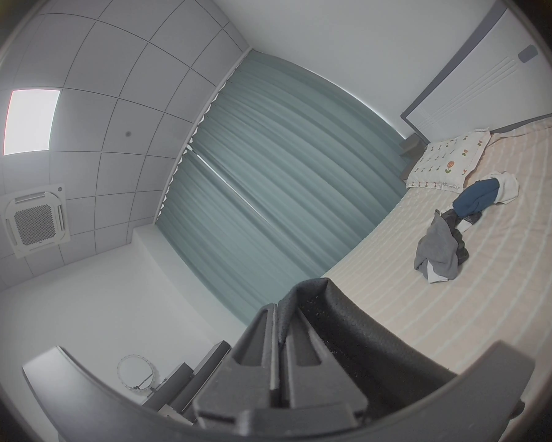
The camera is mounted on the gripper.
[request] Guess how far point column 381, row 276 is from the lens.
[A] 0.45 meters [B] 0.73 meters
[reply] [B] 0.73 meters
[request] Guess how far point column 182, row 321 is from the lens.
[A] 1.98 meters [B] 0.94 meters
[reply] [A] 1.98 meters
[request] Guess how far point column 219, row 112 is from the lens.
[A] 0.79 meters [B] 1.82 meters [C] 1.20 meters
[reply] [B] 1.82 meters
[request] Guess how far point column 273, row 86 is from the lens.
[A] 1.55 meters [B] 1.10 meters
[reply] [A] 1.55 meters
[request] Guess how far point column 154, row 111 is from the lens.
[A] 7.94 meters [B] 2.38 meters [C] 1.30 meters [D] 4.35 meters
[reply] [C] 1.30 meters
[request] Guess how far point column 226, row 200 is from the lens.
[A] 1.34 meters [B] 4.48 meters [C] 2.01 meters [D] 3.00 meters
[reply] [C] 2.01 meters
